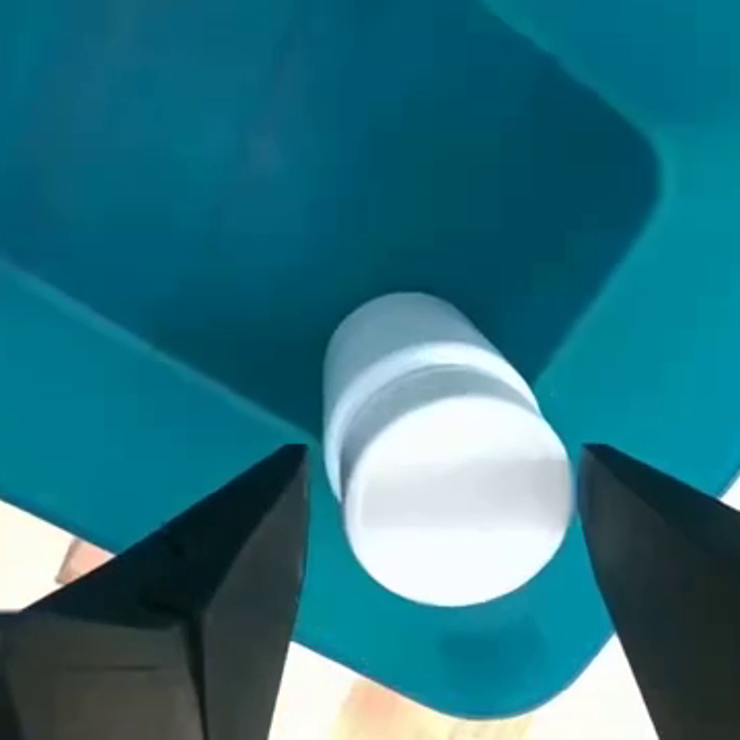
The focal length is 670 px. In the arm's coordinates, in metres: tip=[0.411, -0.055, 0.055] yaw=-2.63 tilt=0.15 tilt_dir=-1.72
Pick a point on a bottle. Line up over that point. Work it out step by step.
Bottle: at (442, 457)
Spot straight below the gripper: (460, 481)
Error right in the picture ≈ -0.005 m
Error up in the picture ≈ 0.007 m
Picture right, in the arm's axes = (cos(yaw), sin(yaw)) = (cos(-2.63), sin(-2.63)) = (-0.872, -0.490)
Picture up, in the arm's axes = (-sin(yaw), cos(yaw)) = (0.490, -0.872)
Move = error right × picture right + error up × picture up = -0.005 × (-0.872, -0.490) + 0.007 × (0.490, -0.872) = (0.008, -0.004) m
Goal = tip + move = (0.411, -0.055) + (0.008, -0.004) = (0.419, -0.059) m
Length of the move = √(0.008² + (-0.004)²) = 0.009 m
Lined up before moving (within 0.02 m)? 0.009 < 0.02, so yes
